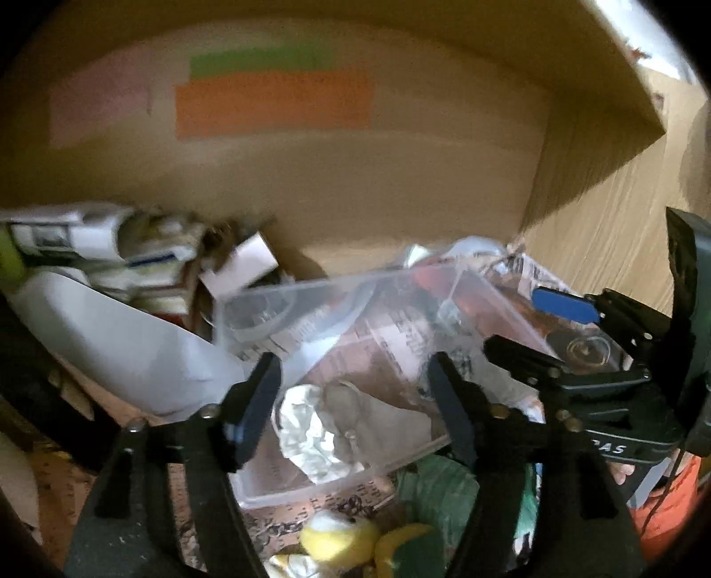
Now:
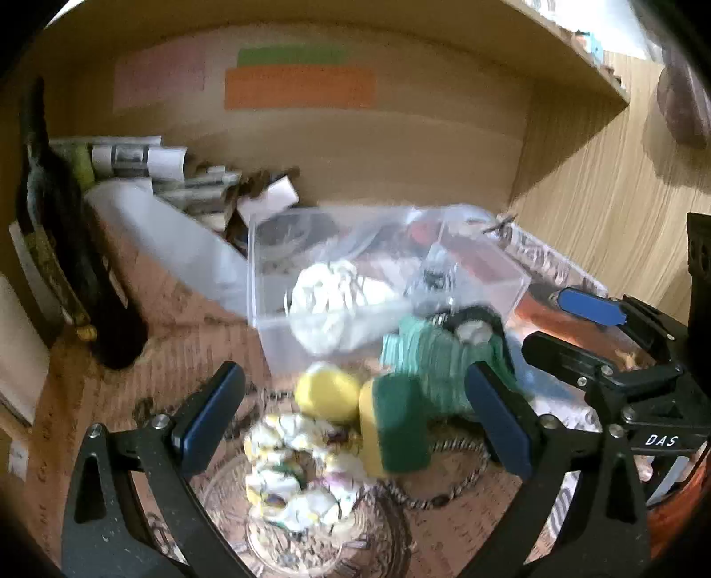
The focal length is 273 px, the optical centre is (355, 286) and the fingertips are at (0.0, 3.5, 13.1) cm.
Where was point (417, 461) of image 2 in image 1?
out of view
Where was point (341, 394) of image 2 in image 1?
[355, 550]
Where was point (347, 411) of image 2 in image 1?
[361, 562]
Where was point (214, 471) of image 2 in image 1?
out of view
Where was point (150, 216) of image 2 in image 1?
[92, 317]
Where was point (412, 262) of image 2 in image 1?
[419, 325]
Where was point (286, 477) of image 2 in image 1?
out of view
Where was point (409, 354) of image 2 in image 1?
[431, 499]
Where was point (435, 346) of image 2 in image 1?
[460, 491]
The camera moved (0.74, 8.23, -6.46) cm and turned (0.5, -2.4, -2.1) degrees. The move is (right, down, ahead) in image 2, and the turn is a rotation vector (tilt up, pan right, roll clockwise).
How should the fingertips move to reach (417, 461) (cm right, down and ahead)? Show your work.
Match in image 1: out of view, so can't triangulate
Depth ~ 12.4 cm
Right of the camera ~ 3.4 cm
Down from the camera ~ 9.6 cm
Offset = (right, down, depth) - fingertips = (3.4, 9.6, 12.4) - (0.0, 3.5, 13.1) = (3.4, 6.1, -0.7) cm
Is that point where the fingertips would close? no
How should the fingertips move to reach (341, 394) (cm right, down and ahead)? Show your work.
Match in image 1: (355, 550)
Lens distortion: too large to triangulate
Depth ~ 16.3 cm
Right of the camera ~ -0.8 cm
Down from the camera ~ 6.8 cm
Offset = (right, down, depth) - fingertips = (-0.8, 6.8, 16.3) - (0.0, 3.5, 13.1) = (-0.8, 3.3, 3.2) cm
Is that point where the fingertips would close? no
